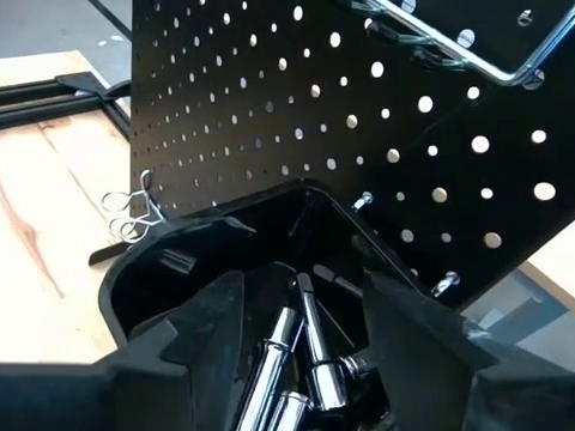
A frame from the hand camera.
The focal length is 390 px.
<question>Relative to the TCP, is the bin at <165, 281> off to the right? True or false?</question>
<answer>False</answer>
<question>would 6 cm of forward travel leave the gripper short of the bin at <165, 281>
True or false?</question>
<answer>False</answer>
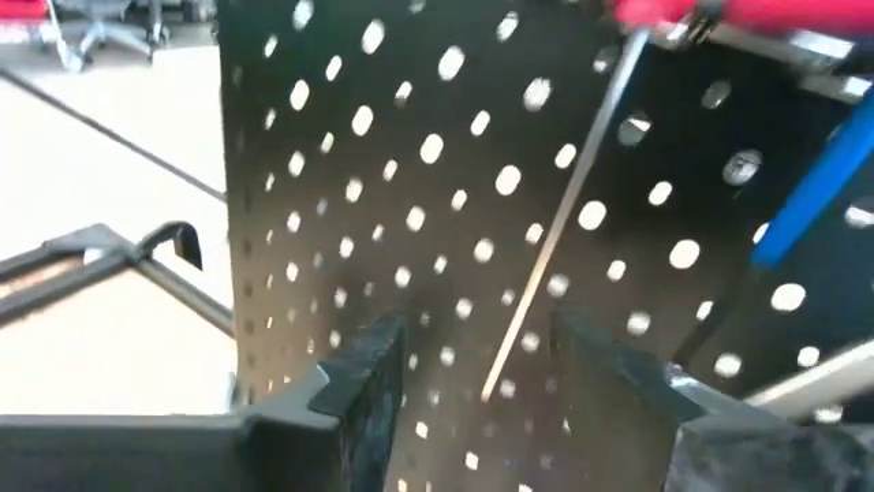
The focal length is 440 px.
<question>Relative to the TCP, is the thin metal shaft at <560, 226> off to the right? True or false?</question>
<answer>True</answer>
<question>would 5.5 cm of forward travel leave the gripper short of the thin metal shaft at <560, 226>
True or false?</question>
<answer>False</answer>
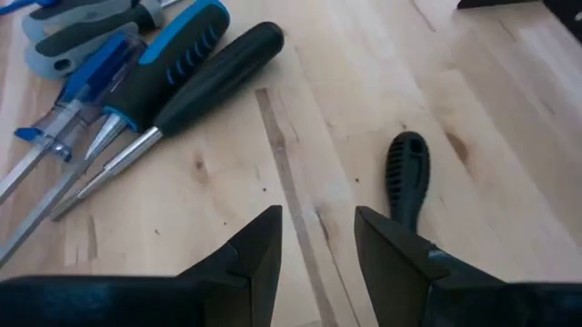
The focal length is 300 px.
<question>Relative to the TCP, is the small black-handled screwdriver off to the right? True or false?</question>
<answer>True</answer>
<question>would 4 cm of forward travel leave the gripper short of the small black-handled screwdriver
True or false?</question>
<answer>True</answer>
